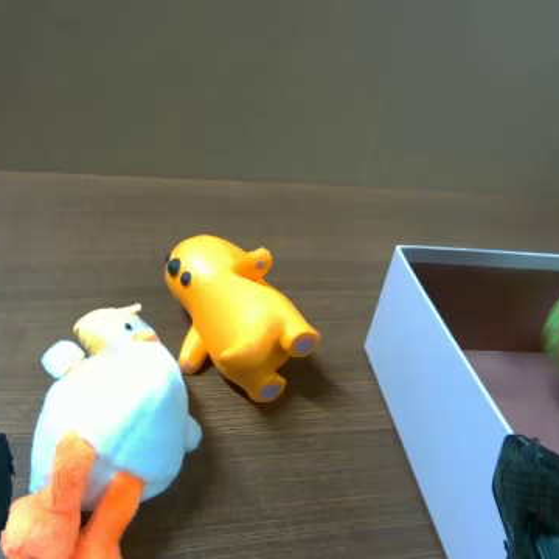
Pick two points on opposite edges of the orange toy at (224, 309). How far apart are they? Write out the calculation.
Real size: about 13.0 cm
Edges: (183, 241), (277, 396)
Size in pixels = sqrt((277 - 183)^2 + (396 - 241)^2) = 181 px
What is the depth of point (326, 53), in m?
0.553
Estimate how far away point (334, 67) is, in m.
0.563
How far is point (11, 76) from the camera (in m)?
0.517
